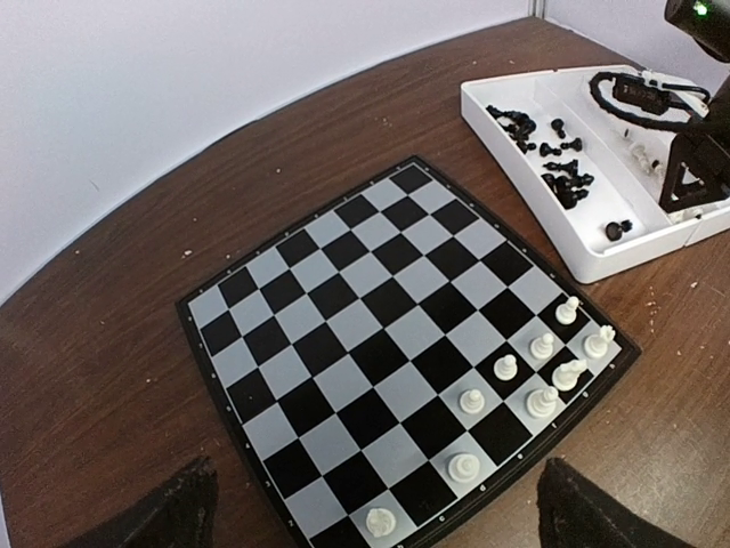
whether the point at (613, 444) is farther from the viewer than the point at (136, 367)
no
camera to the point at (680, 426) distance pls
Round it.
About 22 cm.
What's the z-distance of the point at (554, 160) from the camera? Round it.
36 cm from the camera.
what depth is the point at (278, 203) at
Round it.
It's roughly 39 cm from the lens.
Which has the larger depth value, the point at (67, 160) or the point at (443, 210)?
I'd go with the point at (67, 160).
